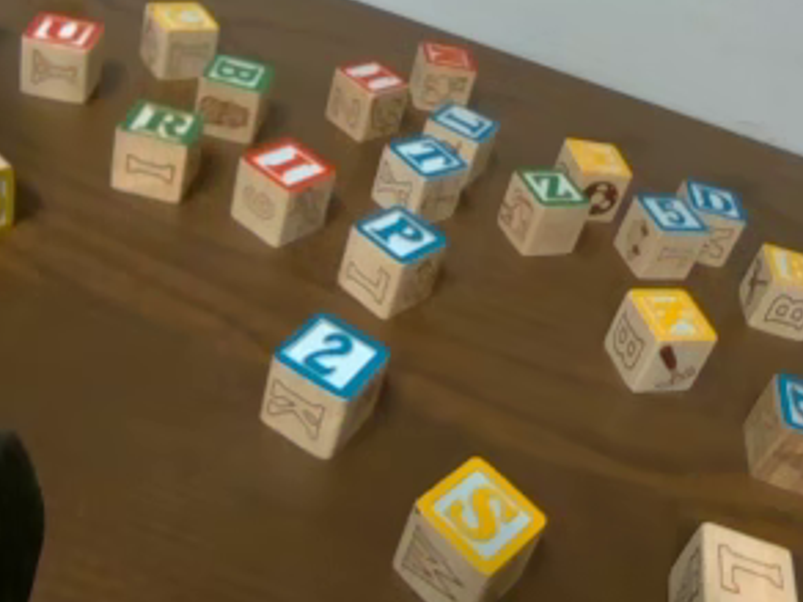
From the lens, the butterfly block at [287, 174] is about 37 cm away.
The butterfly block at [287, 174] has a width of 4 cm.
